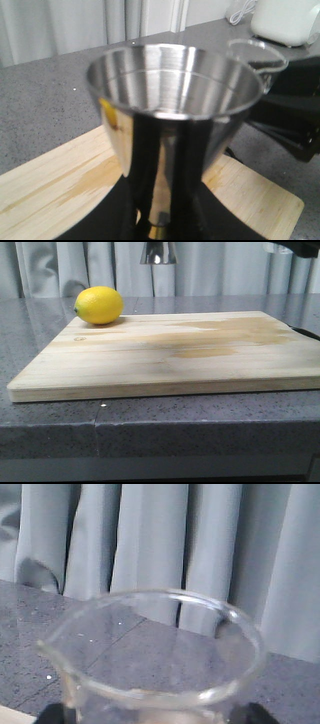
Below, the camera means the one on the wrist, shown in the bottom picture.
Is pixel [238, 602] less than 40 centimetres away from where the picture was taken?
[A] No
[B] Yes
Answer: [A]
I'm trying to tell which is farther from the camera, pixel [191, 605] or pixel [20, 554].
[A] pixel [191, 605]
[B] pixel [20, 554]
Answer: [B]
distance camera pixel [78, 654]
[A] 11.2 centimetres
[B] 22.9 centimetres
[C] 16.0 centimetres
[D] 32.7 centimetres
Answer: [A]
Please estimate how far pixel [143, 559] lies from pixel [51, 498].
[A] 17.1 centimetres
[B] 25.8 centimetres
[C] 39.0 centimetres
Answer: [A]
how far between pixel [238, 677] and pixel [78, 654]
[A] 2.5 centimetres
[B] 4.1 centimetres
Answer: [B]
